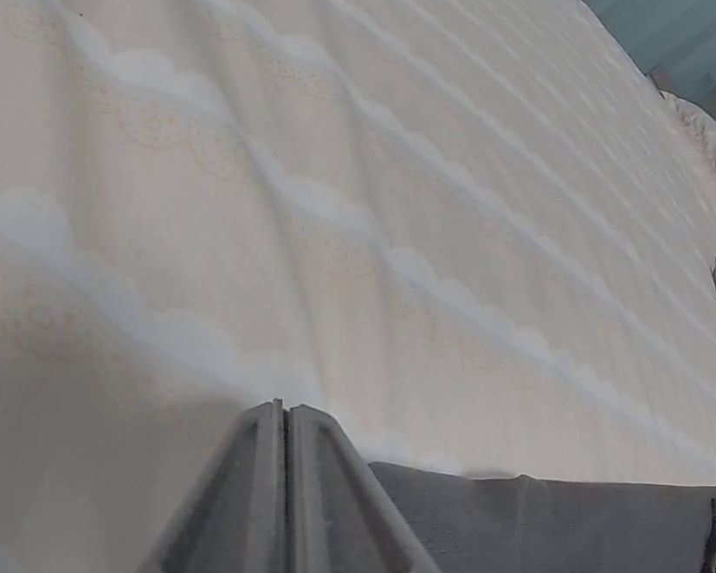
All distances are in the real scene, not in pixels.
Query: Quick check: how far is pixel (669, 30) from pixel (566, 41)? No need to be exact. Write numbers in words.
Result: one hundred twenty centimetres
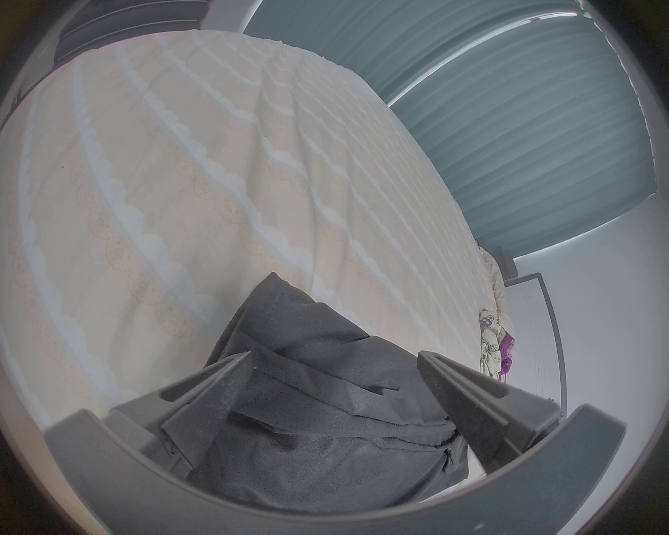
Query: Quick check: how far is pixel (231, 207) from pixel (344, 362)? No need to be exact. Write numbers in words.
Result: fifteen centimetres
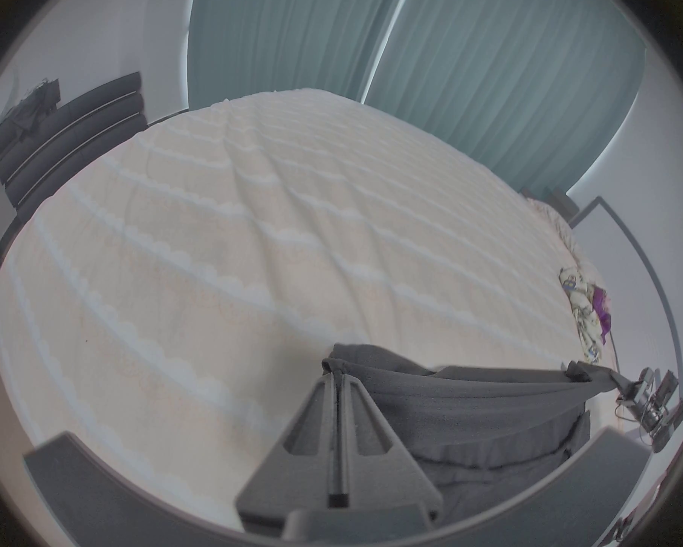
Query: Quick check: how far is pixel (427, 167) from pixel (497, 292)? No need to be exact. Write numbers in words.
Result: thirty-eight centimetres
